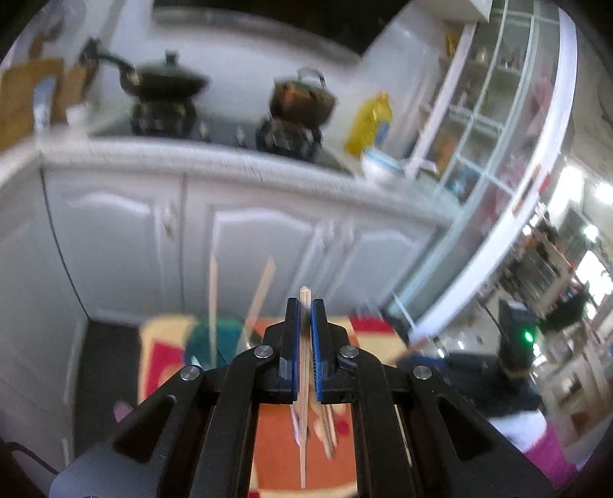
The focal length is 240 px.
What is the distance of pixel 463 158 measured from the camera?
768 mm

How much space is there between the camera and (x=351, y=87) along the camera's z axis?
90.5 centimetres

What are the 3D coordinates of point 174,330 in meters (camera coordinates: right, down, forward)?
(-0.249, 0.155, 0.392)

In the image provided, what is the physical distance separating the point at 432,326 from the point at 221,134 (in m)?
1.04

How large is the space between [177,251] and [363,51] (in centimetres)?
101.4

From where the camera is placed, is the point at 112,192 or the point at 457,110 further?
the point at 457,110

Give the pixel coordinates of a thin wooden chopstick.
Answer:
(304, 402)

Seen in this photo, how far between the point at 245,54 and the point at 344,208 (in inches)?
30.49

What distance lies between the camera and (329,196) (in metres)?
0.61

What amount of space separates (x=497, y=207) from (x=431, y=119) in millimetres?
519

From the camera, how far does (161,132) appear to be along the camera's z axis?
0.48 metres

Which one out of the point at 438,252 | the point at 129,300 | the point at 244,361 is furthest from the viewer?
the point at 438,252

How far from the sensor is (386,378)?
61 millimetres

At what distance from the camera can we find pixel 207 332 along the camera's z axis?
0.965 feet

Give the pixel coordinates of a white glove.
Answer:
[513, 428]

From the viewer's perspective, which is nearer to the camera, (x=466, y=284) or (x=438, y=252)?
(x=466, y=284)

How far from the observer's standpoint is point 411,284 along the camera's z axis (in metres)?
1.02

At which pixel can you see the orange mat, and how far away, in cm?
(276, 440), 29.5 cm

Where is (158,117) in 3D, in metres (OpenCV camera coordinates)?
(-0.436, -0.401, 0.533)

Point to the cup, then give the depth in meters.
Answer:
[218, 337], 0.313 meters

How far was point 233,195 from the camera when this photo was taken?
0.54m
